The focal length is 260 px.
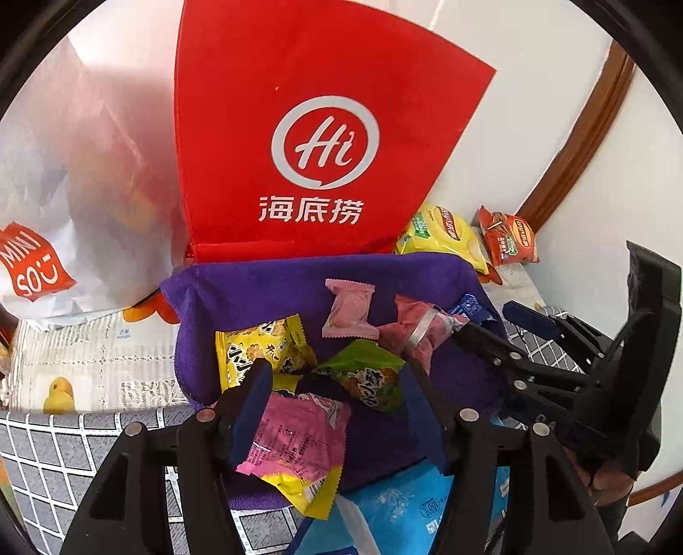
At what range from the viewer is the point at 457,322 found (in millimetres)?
246

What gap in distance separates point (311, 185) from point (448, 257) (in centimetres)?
21.6

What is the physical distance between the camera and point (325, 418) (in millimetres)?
161

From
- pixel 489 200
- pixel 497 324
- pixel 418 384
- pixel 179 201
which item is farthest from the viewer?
pixel 489 200

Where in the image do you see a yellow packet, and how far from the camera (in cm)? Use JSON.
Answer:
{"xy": [261, 346], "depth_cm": 18.5}

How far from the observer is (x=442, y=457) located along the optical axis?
2.47 inches

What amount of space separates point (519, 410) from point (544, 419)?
0.017m

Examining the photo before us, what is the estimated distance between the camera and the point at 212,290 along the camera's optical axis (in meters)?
0.225

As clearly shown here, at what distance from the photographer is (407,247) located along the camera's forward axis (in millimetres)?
324

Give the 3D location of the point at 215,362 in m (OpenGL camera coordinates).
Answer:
(-0.102, -0.056, -0.201)

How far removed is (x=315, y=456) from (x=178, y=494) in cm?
12.6

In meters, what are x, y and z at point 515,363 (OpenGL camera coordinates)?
(0.107, -0.041, -0.127)

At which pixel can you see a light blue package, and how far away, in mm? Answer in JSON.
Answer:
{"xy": [397, 500], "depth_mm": 133}

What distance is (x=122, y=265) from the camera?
0.167 meters

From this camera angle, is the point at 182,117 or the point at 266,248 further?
the point at 266,248

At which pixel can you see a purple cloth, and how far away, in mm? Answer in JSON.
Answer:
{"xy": [256, 290], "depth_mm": 249}

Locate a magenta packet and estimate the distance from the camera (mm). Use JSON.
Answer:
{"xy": [295, 440], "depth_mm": 140}

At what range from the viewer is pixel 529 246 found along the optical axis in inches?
18.05

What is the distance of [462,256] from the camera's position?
1.166ft

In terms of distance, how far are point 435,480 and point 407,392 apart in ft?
0.363

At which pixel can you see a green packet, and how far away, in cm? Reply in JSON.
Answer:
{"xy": [367, 376], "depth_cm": 19.9}

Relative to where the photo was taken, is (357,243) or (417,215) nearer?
(357,243)
